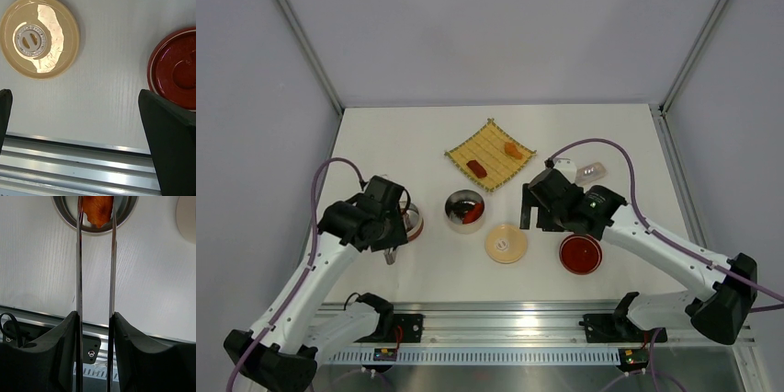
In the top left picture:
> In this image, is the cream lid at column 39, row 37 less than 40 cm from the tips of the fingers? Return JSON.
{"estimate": true}
